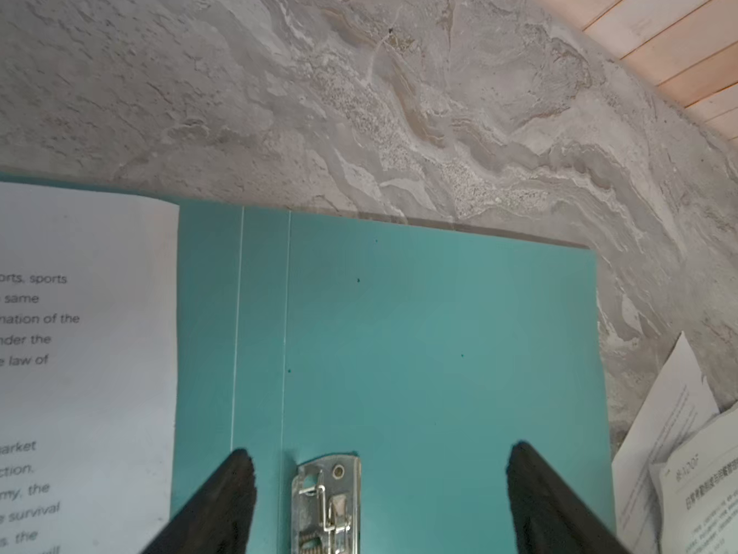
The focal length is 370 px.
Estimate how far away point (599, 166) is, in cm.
30.6
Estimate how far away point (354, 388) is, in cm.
17.7
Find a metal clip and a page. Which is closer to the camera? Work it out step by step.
Metal clip: pixel (327, 484), depth: about 16.5 cm
Page: pixel (20, 282), depth: about 12.5 cm
Comparison: 12.5 < 16.5
Closer to the camera: page
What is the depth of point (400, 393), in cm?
18.8
